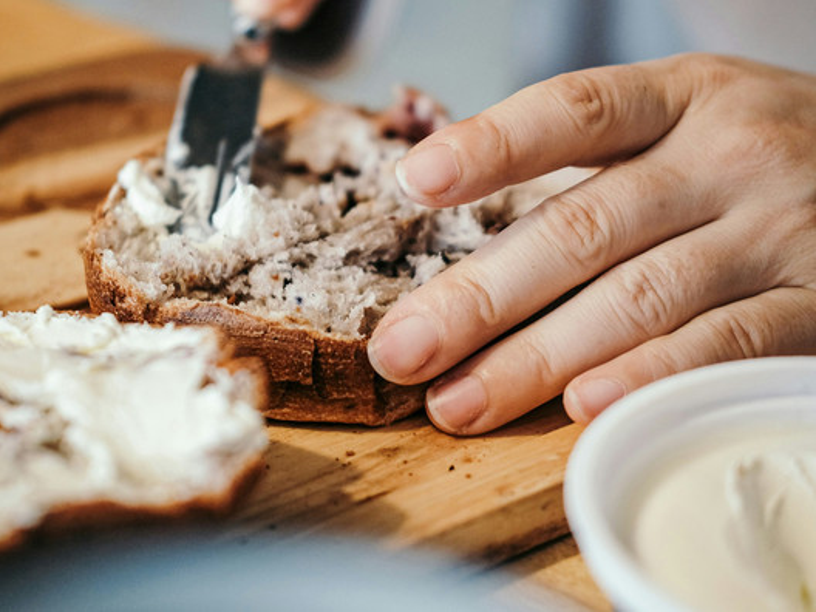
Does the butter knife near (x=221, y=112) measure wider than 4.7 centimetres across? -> no
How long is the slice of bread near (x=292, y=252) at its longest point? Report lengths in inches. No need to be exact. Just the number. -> 4
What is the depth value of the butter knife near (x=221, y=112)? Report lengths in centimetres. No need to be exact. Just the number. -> 36
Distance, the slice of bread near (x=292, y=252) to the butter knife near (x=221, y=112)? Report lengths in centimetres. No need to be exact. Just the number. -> 7
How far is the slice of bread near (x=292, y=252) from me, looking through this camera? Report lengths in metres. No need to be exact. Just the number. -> 0.30
